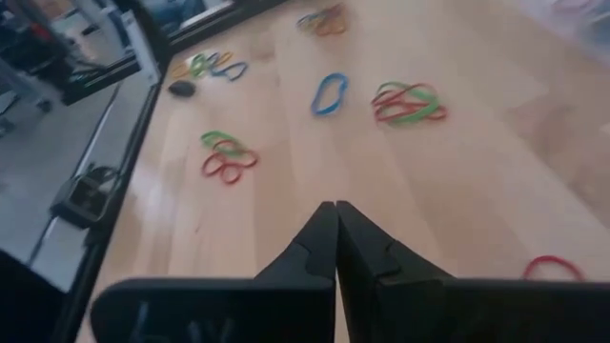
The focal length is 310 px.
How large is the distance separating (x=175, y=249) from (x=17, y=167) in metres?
3.495

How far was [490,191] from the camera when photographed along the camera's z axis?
8.90 inches

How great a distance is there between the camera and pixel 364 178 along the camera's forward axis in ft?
0.903

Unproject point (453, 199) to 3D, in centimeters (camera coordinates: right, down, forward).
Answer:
(11.3, 2.2, 23.3)

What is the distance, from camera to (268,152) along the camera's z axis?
1.137 feet

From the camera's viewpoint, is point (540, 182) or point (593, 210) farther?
point (540, 182)

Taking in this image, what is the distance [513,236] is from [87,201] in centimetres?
41.7

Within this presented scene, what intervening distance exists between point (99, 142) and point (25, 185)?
719mm

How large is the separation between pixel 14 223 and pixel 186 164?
8.599 feet

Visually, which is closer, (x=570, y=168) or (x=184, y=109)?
(x=570, y=168)

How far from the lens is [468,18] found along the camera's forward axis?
37.2 centimetres

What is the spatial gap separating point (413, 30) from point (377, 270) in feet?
1.359

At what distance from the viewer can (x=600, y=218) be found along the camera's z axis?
19.0 cm

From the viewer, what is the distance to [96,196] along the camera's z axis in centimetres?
37.0

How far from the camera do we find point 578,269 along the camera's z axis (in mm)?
178

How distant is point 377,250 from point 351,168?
0.222 m

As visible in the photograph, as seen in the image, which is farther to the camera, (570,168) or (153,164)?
(153,164)

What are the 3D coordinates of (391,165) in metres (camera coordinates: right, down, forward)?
(0.078, -0.005, 0.274)

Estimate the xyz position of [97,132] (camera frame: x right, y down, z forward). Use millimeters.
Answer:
(-1748, -321, 2626)

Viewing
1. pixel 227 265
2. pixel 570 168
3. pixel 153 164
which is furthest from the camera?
pixel 153 164

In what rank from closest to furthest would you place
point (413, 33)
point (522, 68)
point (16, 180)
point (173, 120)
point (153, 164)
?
point (522, 68), point (413, 33), point (153, 164), point (173, 120), point (16, 180)

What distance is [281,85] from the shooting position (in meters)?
0.431

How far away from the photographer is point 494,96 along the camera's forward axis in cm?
28.2
